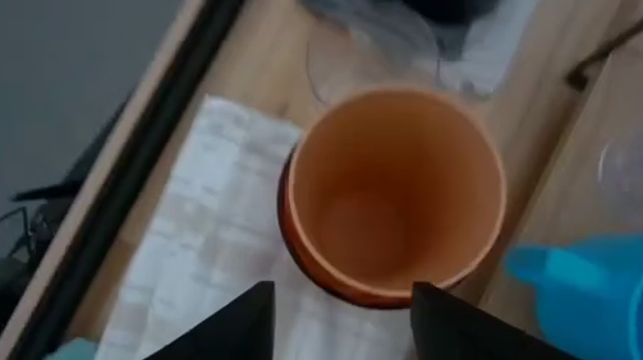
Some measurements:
Query: how far sideways is the white checked cloth @ (223, 270) from the tool tip
[centimetres] Just the number. Positive means right.
Result: -6.7
Query: Along the gripper's pointing direction, how far is the fingertip plane from the white checked cloth @ (223, 270), in centimetres? Just the number.
Result: 13.9
